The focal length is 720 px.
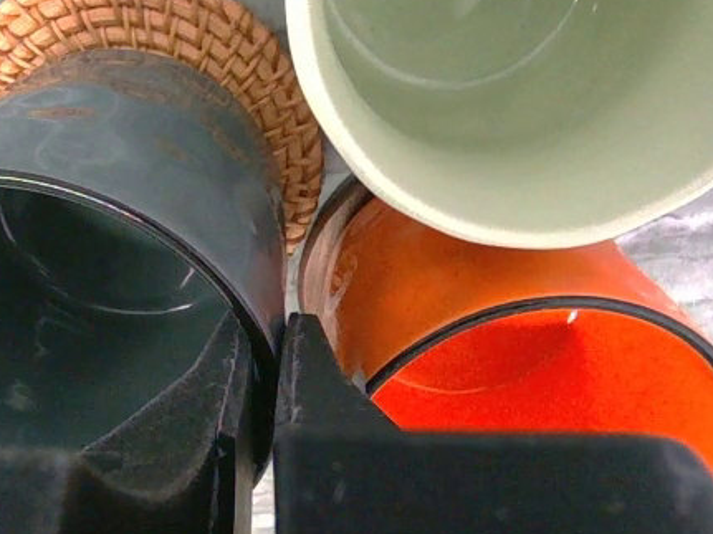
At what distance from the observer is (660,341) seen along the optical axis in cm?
17.1

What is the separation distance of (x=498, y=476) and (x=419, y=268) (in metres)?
0.12

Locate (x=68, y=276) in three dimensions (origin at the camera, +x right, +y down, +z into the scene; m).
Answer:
(-0.079, 0.003, 0.193)

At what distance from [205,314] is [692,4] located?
13.8 centimetres

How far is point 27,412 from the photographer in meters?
0.16

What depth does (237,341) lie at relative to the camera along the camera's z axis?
0.389ft

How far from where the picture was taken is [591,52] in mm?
175

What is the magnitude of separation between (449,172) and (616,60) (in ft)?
0.18

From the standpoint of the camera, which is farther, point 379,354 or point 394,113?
point 394,113

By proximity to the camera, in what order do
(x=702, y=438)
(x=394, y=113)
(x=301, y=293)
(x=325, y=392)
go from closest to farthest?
(x=325, y=392)
(x=702, y=438)
(x=394, y=113)
(x=301, y=293)

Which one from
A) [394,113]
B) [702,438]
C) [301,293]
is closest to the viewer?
[702,438]

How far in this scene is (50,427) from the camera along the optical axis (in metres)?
0.17

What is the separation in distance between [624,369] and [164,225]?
137 mm

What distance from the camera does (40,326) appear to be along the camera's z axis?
0.595 ft

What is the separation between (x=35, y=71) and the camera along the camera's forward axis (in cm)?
16.2

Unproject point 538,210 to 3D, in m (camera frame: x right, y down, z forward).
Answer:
(0.033, -0.010, 0.133)

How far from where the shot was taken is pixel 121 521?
0.143 ft

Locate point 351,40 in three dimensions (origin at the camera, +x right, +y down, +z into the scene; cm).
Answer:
(-0.2, -6.2, 19.4)

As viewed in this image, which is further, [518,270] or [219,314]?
[219,314]

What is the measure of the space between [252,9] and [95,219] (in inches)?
2.82

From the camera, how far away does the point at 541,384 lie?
0.23 m

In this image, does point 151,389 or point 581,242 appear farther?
point 151,389
